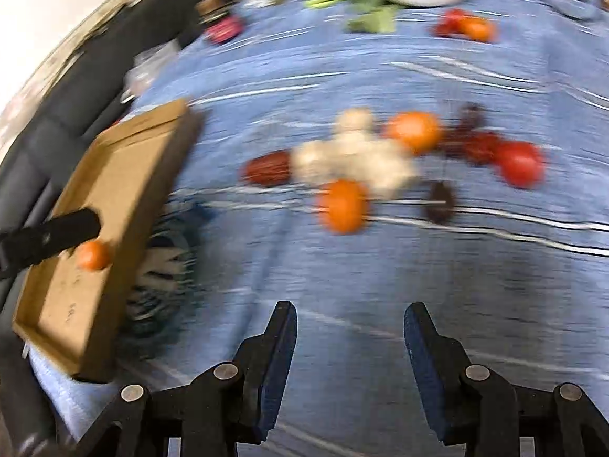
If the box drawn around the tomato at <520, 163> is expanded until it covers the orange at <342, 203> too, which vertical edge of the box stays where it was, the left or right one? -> right
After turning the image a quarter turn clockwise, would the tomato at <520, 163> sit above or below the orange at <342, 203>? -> below
